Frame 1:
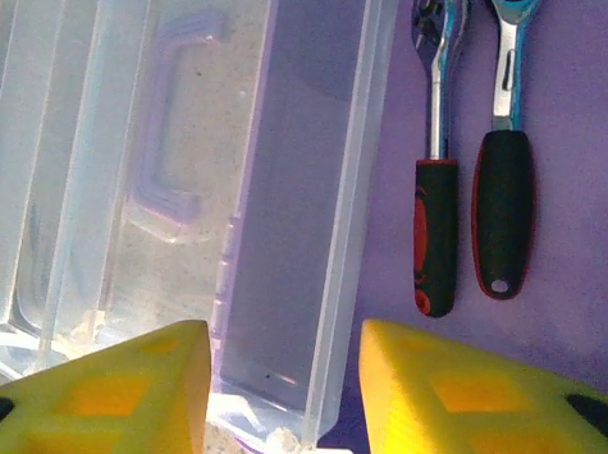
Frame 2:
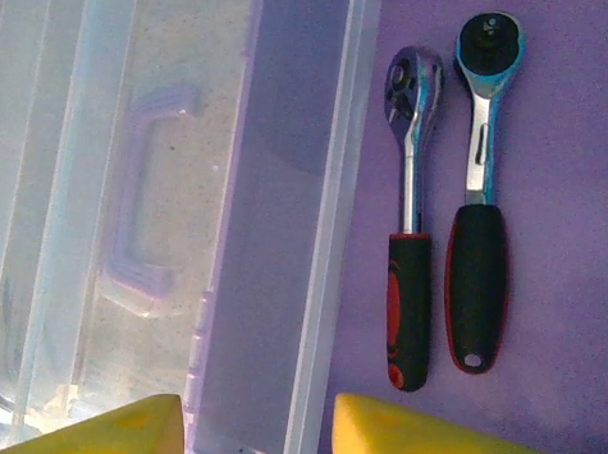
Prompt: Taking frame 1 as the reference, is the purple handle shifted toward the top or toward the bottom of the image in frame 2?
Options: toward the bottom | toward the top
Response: toward the bottom

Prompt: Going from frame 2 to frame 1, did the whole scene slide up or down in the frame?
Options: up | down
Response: up

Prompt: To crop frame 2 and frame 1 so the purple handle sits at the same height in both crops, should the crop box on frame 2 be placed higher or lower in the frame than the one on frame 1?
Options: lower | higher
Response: lower

